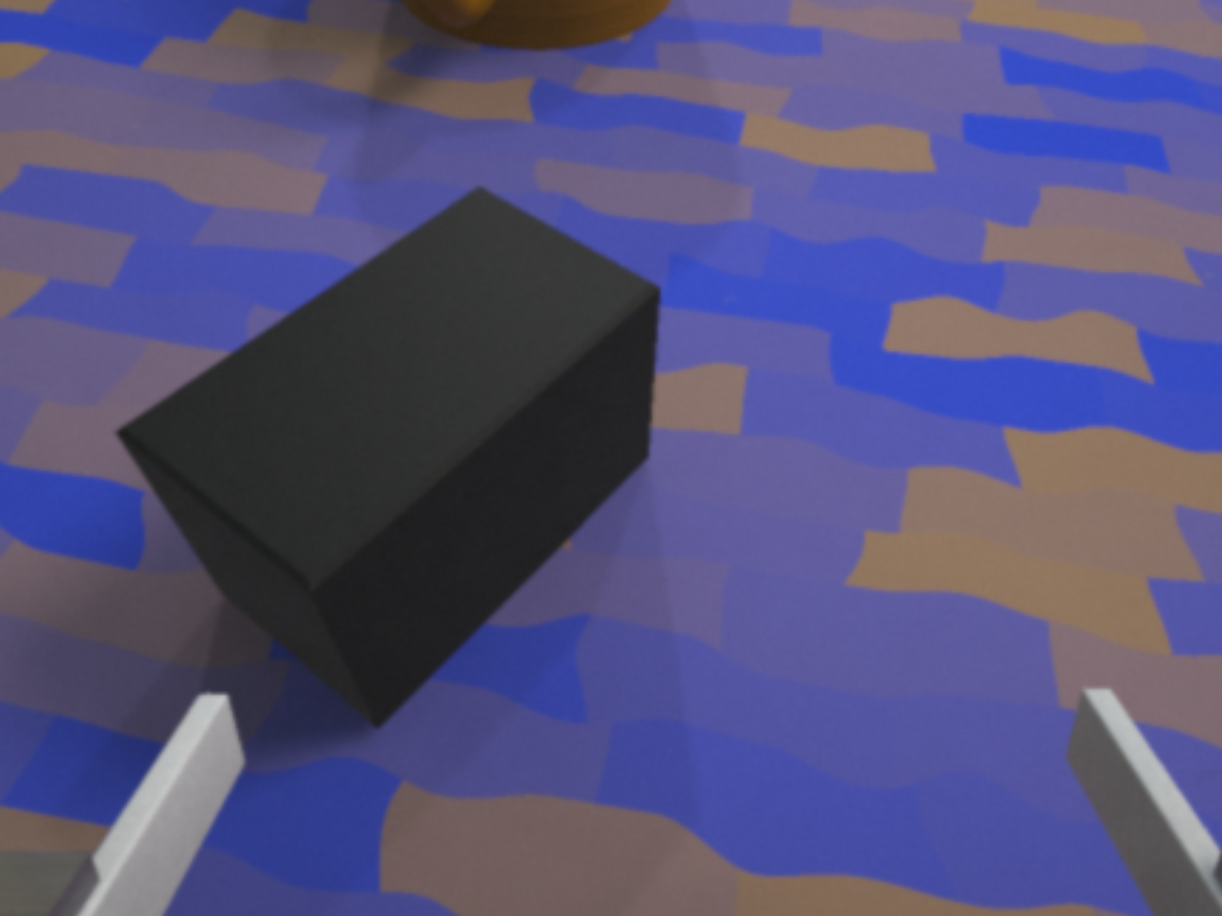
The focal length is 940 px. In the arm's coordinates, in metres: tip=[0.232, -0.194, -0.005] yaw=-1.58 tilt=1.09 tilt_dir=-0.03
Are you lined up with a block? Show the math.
Block: at (409, 443)
Going straight down, the gripper lands at: (639, 836)
Gap right in the image ≈ -0.033 m
Gap up in the image ≈ 0.039 m
Image right, in the arm's axes = (cos(yaw), sin(yaw)) = (cos(-1.58), sin(-1.58)) = (-0.009, -1.000)
Image up, in the arm's axes = (-sin(yaw), cos(yaw)) = (1.000, -0.009)
Move = gap right × image right + gap up × image up = -0.033 × (-0.009, -1.000) + 0.039 × (1.000, -0.009) = (0.039, 0.033) m
New position = tip + move = (0.232, -0.194) + (0.039, 0.033) = (0.271, -0.161) m
Distance to move = √(0.039² + 0.033²) = 0.051 m
Lined up (within 0.02 m)? 0.051 ≥ 0.02, so no
